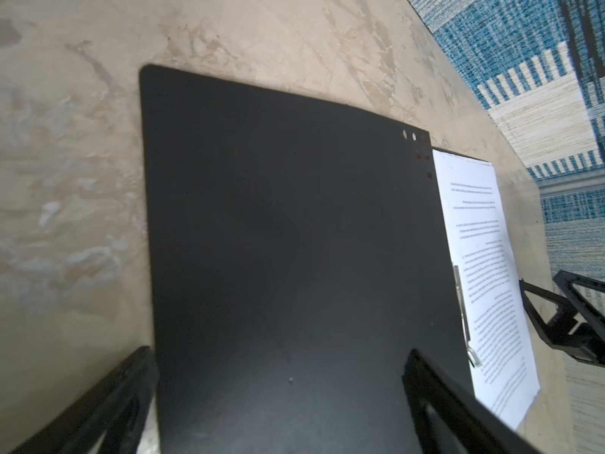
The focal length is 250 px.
* **closer to viewer the point at (293, 419) vs the point at (421, 235):** the point at (293, 419)
* **the point at (176, 185) depth (from camera):** 10.6 cm
* **depth reading for the point at (553, 78):** 43.0 cm
* **more distant of the point at (536, 367) / the point at (126, 326):** the point at (536, 367)
* **the point at (435, 64) camera range:** 32.0 cm
